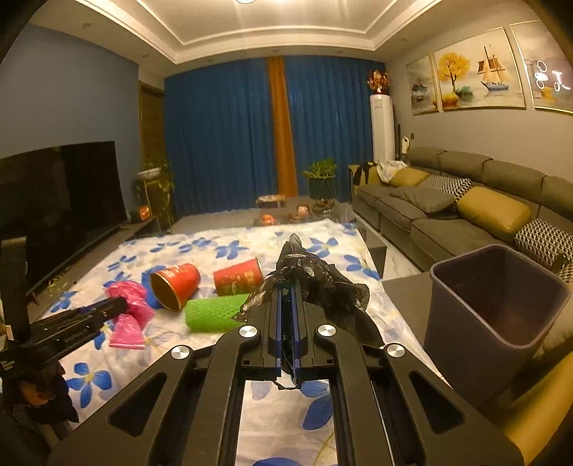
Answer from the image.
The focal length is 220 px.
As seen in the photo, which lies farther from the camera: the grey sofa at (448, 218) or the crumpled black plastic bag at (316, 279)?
the grey sofa
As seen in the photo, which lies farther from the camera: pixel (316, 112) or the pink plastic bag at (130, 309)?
pixel (316, 112)
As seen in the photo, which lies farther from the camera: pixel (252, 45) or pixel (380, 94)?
pixel (380, 94)
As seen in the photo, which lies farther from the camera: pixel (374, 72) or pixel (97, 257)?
pixel (374, 72)
